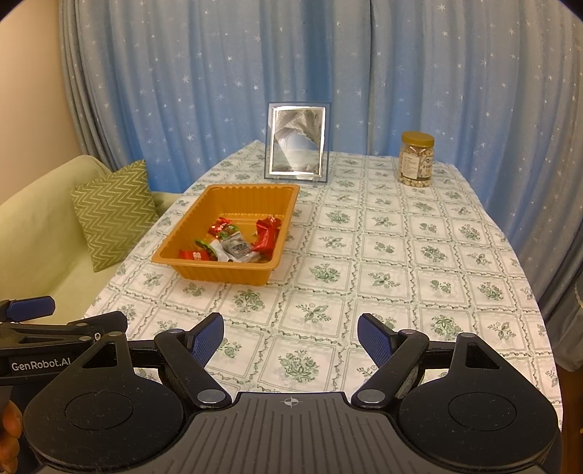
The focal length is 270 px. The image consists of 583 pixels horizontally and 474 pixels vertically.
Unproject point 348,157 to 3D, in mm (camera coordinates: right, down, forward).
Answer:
(194, -322, 877)

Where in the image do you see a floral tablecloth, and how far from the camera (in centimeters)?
[401, 255], 47.3 centimeters

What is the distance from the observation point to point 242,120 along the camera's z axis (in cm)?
97.3

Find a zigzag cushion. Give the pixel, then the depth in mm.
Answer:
(113, 211), 953 mm

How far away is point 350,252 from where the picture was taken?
491 millimetres

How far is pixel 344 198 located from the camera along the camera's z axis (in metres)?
0.643

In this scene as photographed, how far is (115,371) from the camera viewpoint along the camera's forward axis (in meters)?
0.059

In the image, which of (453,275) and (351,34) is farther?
(351,34)

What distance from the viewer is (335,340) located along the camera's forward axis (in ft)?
1.147

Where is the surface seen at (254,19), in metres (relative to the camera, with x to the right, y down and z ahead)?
(-0.130, -0.821, 0.696)

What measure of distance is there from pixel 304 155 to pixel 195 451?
71.4 centimetres

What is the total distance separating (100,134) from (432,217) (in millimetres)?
1550

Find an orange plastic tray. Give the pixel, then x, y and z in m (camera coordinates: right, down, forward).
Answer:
(251, 191), at (-0.086, -0.135, 0.589)

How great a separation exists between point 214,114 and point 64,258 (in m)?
0.950

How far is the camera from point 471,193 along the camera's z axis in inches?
25.49

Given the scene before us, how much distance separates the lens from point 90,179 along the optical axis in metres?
1.059

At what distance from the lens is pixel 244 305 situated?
1.339 ft

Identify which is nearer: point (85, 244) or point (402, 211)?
point (402, 211)

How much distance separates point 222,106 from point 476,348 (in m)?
1.123

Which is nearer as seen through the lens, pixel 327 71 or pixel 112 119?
pixel 327 71
